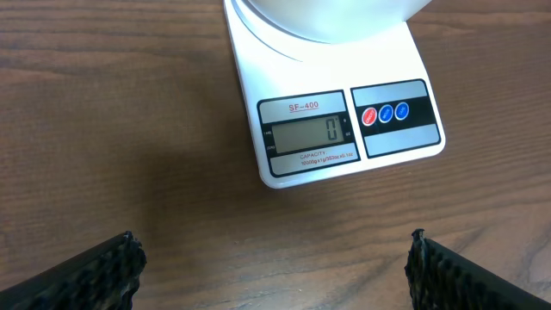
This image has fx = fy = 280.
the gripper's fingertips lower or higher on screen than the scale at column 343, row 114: lower
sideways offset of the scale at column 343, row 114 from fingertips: 49 mm to the right
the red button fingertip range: 153 mm
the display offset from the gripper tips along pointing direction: 116 mm
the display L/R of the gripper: right
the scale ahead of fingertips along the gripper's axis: 130 mm
